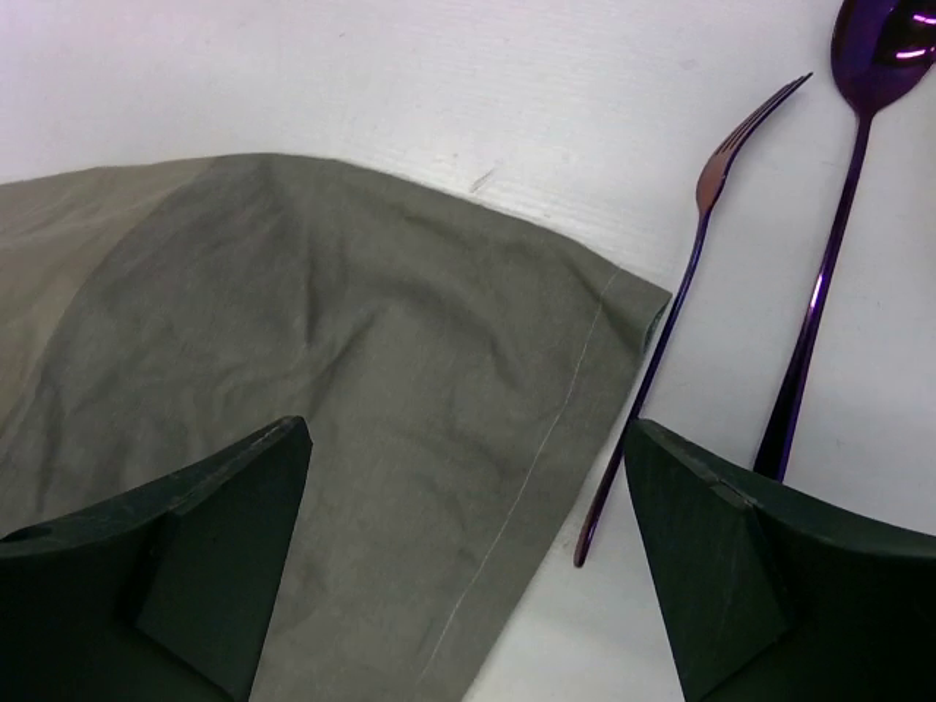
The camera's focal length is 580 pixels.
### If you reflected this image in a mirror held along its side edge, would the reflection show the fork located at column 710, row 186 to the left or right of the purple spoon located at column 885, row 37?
Right

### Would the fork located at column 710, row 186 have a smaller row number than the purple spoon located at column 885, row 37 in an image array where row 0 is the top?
No

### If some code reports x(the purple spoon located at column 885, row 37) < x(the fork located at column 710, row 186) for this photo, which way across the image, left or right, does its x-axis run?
Left

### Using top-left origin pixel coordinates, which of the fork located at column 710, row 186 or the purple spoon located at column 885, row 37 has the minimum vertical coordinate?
The purple spoon

